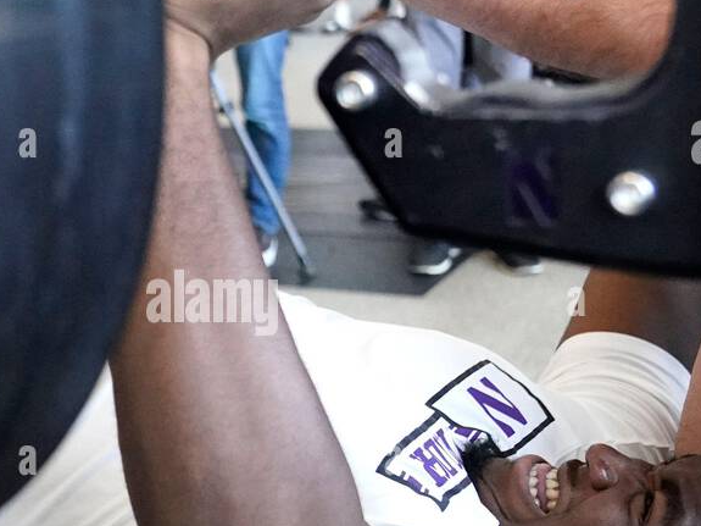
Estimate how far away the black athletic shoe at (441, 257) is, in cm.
290.4
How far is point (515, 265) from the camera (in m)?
2.861
